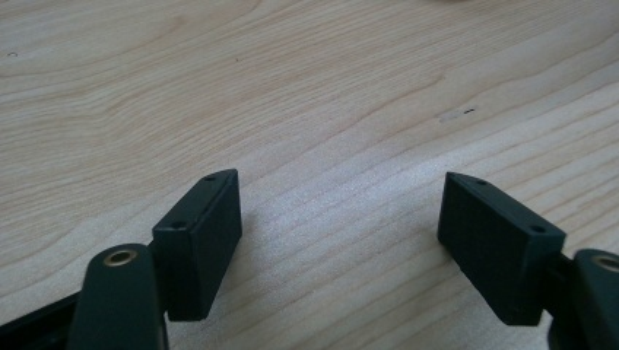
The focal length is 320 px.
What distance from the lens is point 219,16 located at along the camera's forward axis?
162 mm

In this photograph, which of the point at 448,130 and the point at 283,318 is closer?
the point at 283,318

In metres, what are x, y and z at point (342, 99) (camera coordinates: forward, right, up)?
(0.136, 0.014, 0.032)

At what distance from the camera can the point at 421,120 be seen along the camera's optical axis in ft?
0.428

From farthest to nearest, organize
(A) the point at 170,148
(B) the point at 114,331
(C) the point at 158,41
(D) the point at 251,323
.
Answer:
(C) the point at 158,41, (A) the point at 170,148, (D) the point at 251,323, (B) the point at 114,331

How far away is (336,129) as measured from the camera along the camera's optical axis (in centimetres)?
12.8

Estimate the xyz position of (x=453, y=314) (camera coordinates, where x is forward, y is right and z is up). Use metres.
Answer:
(0.095, 0.043, -0.042)

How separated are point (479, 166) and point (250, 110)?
0.093 m

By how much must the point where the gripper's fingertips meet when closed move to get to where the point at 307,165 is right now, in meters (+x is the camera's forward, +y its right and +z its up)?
(0.006, -0.010, 0.011)

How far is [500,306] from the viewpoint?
0.221ft

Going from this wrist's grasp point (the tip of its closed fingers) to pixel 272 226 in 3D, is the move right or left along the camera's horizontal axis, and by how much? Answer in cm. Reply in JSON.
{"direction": "left", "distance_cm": 2.2}

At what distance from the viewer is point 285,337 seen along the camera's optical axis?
9.2 cm

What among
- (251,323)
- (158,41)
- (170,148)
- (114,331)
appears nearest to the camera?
(114,331)

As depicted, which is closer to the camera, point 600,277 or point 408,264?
point 600,277

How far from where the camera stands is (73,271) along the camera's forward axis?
10.0 cm

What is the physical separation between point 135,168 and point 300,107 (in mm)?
69

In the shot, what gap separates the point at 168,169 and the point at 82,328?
79mm

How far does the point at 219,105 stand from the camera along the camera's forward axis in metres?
0.134

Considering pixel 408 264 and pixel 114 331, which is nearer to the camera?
pixel 114 331

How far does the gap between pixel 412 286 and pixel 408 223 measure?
0.068 feet

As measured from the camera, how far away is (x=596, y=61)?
147mm

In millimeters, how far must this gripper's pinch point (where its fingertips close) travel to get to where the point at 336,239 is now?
16

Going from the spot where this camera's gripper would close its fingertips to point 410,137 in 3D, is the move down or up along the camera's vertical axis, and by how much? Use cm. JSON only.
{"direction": "up", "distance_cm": 2.2}

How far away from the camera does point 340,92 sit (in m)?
0.138

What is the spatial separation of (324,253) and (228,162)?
50mm

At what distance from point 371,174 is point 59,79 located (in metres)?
0.143

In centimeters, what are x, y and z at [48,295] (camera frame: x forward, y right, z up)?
(9.7, -8.0, -3.7)
